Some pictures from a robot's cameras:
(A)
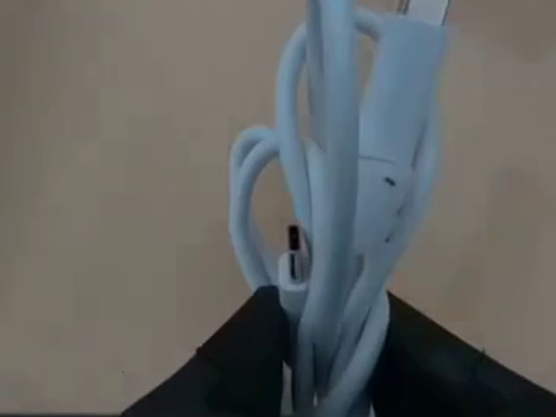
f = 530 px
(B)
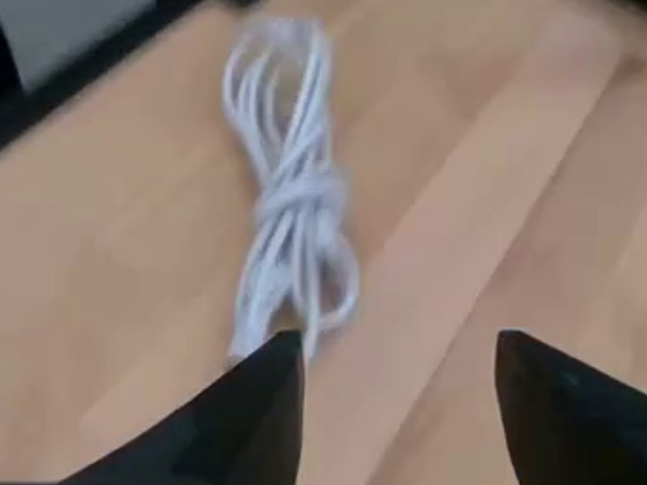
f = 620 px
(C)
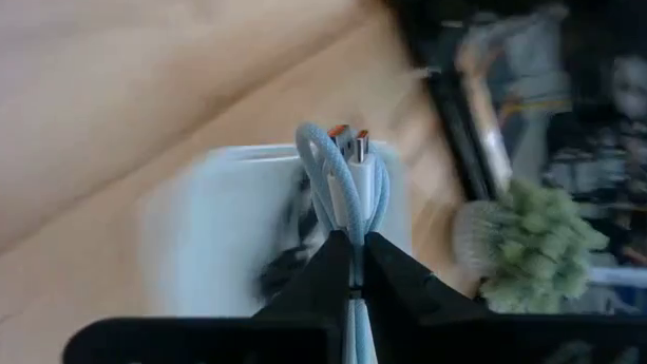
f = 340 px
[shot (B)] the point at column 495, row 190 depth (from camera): 287 mm
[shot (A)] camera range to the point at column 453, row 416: 62 mm
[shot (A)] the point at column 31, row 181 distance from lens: 152 mm
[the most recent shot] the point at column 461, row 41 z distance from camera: 406 mm
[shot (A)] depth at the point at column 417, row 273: 150 mm
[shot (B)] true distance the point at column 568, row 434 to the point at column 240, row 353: 155 mm
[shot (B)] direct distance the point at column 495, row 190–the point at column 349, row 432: 134 mm
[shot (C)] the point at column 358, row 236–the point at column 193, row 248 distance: 132 mm
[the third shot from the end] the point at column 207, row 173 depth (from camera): 150 mm
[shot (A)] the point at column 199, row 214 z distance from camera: 151 mm
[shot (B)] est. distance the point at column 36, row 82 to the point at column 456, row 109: 197 mm
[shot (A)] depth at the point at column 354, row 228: 93 mm
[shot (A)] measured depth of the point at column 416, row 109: 99 mm
